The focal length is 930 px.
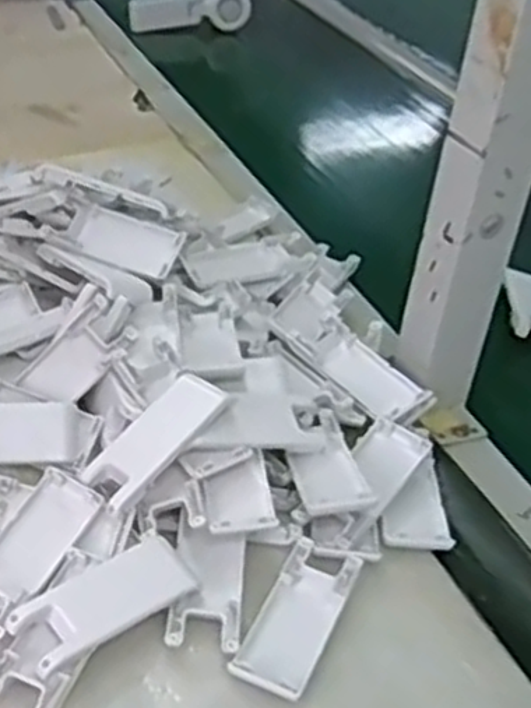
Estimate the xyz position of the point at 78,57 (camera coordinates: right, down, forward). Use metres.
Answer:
(-0.247, -0.384, 1.237)

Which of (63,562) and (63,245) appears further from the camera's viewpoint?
(63,245)

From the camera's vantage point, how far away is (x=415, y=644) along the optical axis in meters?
0.50

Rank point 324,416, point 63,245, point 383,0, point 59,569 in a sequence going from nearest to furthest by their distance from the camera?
point 59,569
point 324,416
point 63,245
point 383,0

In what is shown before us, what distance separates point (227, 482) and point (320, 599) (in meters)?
0.09

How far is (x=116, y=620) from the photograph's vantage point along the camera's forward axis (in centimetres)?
46.4

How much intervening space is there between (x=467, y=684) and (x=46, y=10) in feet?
3.88

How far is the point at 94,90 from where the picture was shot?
1148mm

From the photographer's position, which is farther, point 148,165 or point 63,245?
point 148,165

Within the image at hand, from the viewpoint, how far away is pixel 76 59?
123.5 cm

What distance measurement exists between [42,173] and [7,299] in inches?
3.75

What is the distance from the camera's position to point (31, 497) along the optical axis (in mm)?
522

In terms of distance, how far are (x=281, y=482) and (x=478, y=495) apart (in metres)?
0.13

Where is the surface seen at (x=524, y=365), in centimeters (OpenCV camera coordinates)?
(19.4, 1.1, 75.2)

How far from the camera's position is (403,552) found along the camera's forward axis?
556mm

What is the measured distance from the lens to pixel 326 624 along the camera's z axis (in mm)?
499

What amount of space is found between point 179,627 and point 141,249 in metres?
0.30

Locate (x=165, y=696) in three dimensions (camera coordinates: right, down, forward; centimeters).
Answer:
(-5.0, 17.2, 45.4)

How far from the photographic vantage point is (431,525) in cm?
56.9

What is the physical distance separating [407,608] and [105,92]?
0.82 meters

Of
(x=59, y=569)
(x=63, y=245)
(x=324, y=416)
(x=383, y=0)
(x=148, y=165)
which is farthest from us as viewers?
(x=383, y=0)

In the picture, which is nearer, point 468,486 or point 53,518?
point 53,518

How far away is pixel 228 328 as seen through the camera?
660mm
